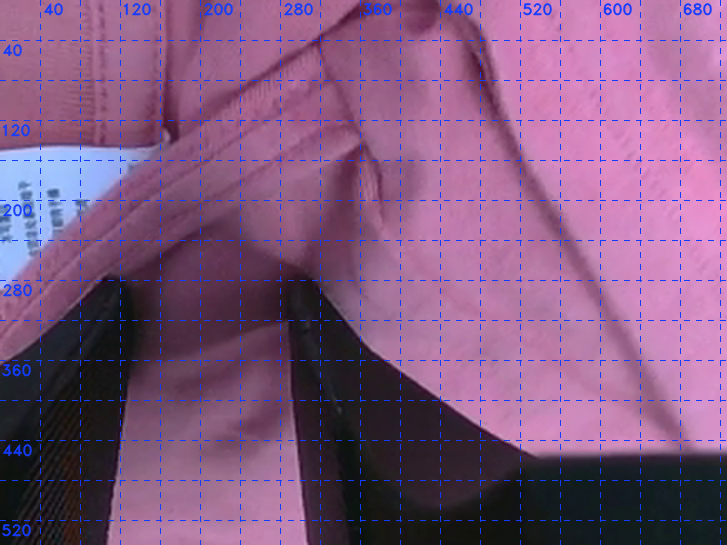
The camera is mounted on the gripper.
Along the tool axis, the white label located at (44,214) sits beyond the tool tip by 1.0 cm.
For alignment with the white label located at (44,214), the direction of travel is left.
